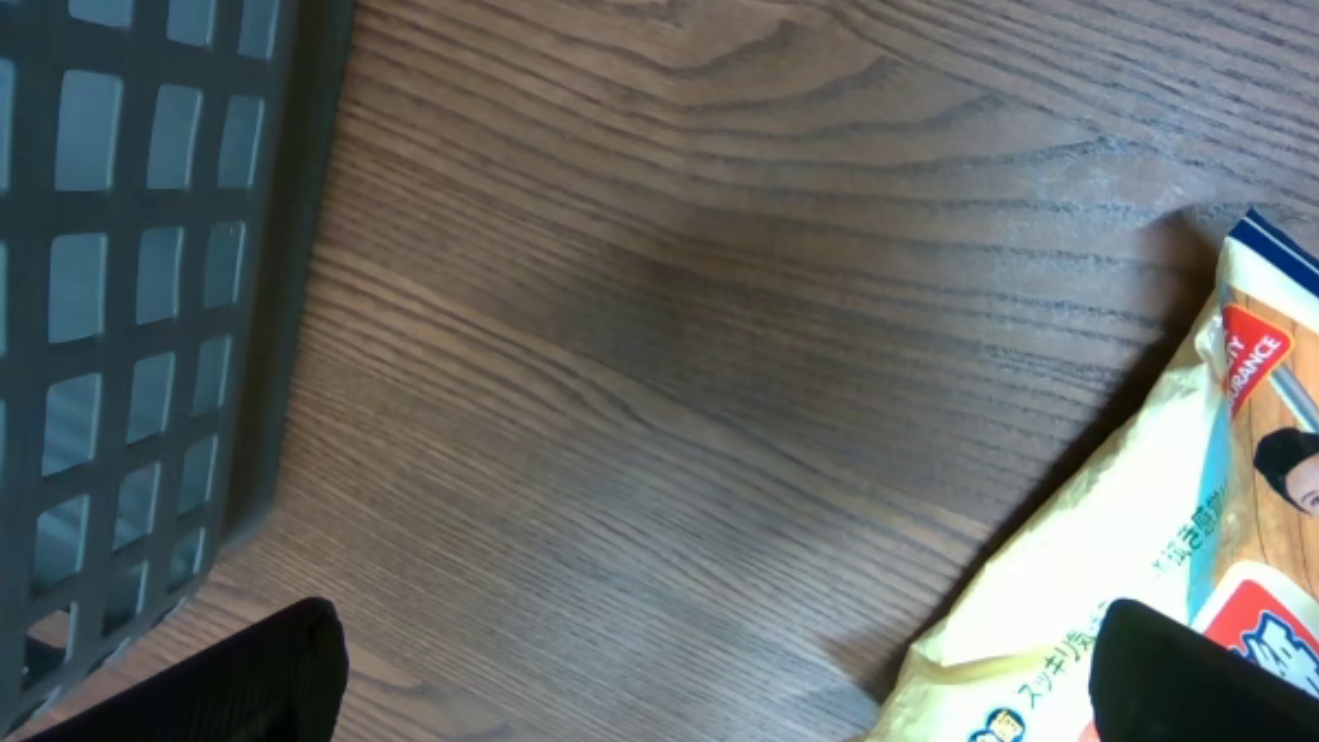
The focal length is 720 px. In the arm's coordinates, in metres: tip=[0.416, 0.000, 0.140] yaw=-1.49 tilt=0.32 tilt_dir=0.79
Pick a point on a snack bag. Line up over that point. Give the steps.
Snack bag: at (1221, 519)
Spot straight below the gripper: (796, 398)
Offset right in the image ≈ 0.115 m
Offset up in the image ≈ -0.017 m
Image right, in the arm's axes = (cos(yaw), sin(yaw)) = (cos(-1.49), sin(-1.49)) = (0.081, -0.997)
Image up, in the arm's axes = (-sin(yaw), cos(yaw)) = (0.997, 0.081)
Move = offset right · image right + offset up · image up = 0.115 · (0.081, -0.997) + (-0.017) · (0.997, 0.081) = (-0.008, -0.116) m
New position = tip + move = (0.416, 0.000) + (-0.008, -0.116) = (0.408, -0.116) m
Length of the move = √((-0.008)² + (-0.116)²) = 0.116 m
Already lined up (within 0.02 m)? 0.116 ≥ 0.02, so no
